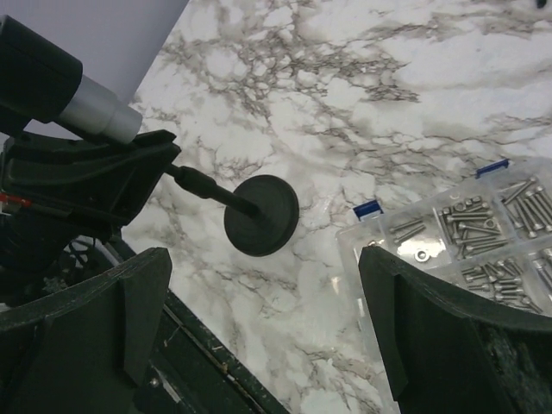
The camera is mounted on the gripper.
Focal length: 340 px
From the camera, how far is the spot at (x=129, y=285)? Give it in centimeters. 10.7
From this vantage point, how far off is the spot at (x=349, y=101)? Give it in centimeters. 43.9
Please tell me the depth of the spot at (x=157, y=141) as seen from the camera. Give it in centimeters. 29.0
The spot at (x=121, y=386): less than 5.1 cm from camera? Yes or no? No
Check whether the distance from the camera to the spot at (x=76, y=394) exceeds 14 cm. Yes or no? No
